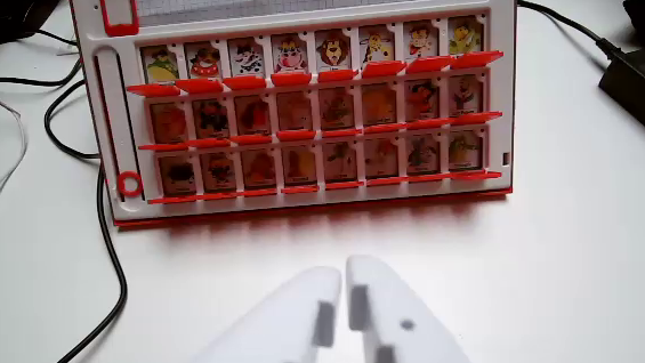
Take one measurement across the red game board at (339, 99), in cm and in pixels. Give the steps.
True span ≈ 30.3 cm
Opposite edges: (90, 99), (514, 99)
Apparent span = 514 - 90 = 424 px
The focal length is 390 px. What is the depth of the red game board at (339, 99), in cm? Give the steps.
Depth = focal length · true span / apparent span = 390 · 30.3 / 424 = 27.9 cm
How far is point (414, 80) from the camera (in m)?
0.287
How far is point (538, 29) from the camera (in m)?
0.427
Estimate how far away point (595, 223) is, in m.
0.289
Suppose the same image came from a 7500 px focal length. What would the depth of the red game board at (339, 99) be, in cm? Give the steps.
Depth = focal length · true span / apparent span = 7500 · 30.3 / 424 = 536.0 cm
